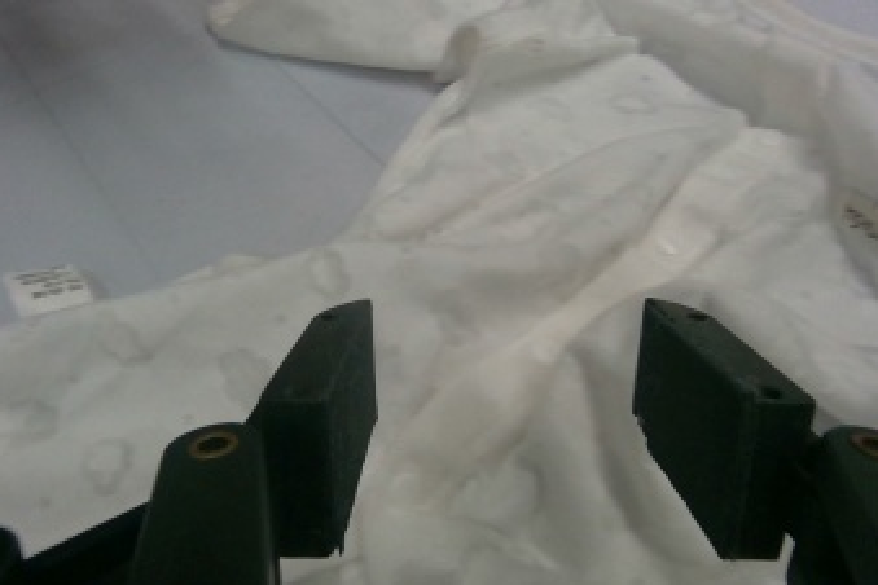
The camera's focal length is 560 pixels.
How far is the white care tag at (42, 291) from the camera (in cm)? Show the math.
Physical span ≈ 3.0 cm
Edges: (8, 296), (92, 285)
Span in pixels = √((92 − 8)² + (296 − 285)²) = 85 px
Depth = focal length × physical span / span in pixels = 560 × 3.0 / 85 = 19.8 cm
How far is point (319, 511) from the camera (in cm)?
7.5
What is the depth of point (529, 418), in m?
0.17
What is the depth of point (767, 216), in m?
0.19
